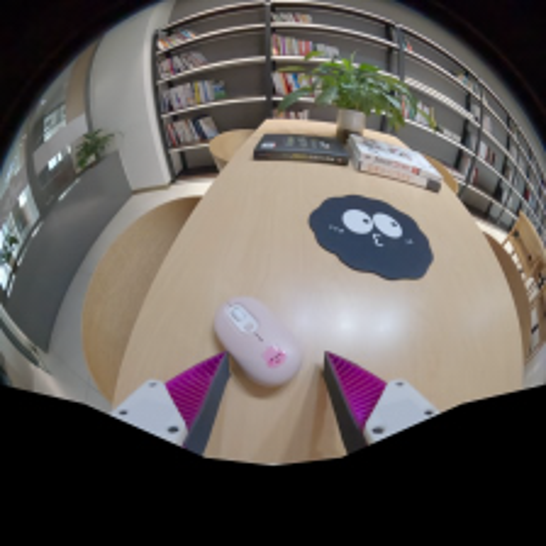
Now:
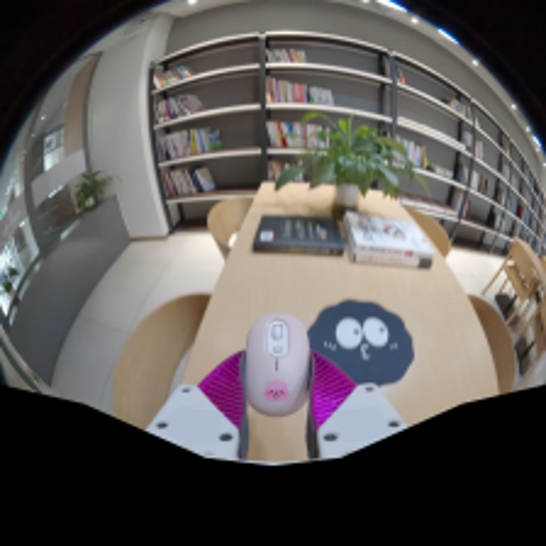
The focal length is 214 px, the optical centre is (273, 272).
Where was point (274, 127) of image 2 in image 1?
[279, 77]
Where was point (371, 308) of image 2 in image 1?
[380, 205]
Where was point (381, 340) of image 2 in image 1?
[394, 233]
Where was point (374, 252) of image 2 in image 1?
[379, 162]
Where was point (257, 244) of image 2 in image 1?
[257, 151]
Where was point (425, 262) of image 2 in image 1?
[433, 184]
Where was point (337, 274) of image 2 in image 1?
[342, 177]
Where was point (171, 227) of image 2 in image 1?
[174, 176]
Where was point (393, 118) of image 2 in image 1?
[400, 77]
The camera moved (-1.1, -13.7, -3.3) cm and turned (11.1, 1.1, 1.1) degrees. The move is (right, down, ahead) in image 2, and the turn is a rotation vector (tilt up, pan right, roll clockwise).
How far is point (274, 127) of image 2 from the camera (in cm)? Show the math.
In image 1: (279, 77)
Lens distortion: too large to triangulate
Estimated depth: about 158.8 cm
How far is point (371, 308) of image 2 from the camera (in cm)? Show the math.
In image 1: (380, 205)
Lens distortion: too large to triangulate
Estimated depth: about 41.8 cm
